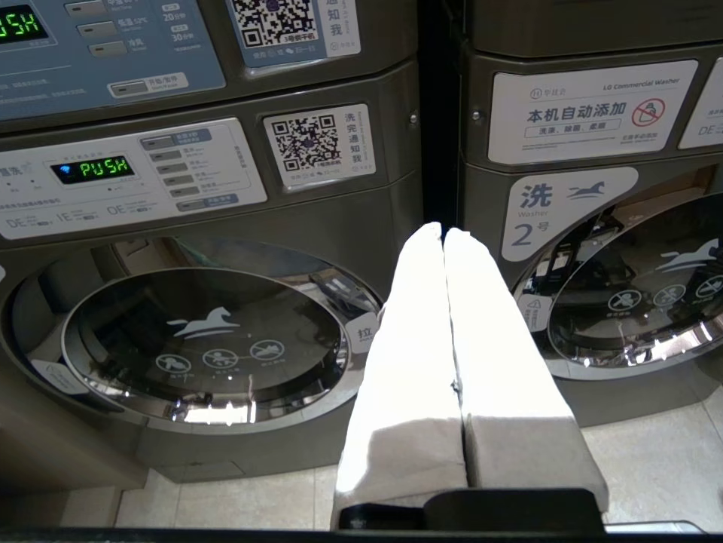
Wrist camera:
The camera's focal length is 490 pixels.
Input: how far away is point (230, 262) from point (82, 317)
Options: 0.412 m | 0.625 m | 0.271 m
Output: 0.271 m
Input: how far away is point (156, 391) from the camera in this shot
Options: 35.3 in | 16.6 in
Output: 35.3 in
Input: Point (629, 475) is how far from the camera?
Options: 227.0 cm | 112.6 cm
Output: 112.6 cm
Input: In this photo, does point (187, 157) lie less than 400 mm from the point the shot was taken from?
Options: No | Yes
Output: No
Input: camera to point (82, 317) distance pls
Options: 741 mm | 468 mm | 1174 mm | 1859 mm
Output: 741 mm
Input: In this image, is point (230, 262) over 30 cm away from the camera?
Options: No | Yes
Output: Yes
